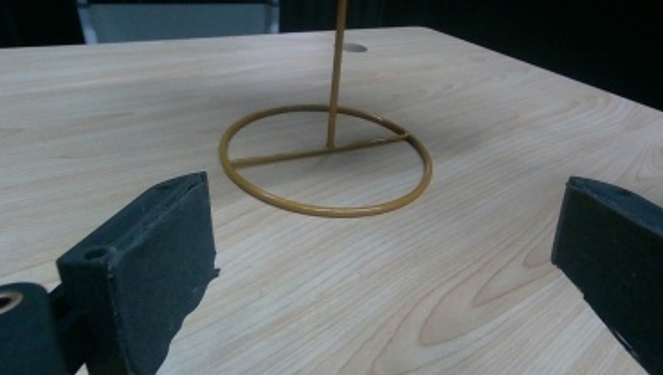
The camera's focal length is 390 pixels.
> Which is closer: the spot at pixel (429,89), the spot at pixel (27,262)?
The spot at pixel (27,262) sits closer.
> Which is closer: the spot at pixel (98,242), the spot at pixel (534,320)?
It looks like the spot at pixel (98,242) is nearer.
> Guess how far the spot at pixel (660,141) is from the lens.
Estimated at 39.7 centimeters.
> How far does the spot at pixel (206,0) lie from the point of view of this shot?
Roughly 189.4 centimeters from the viewpoint.
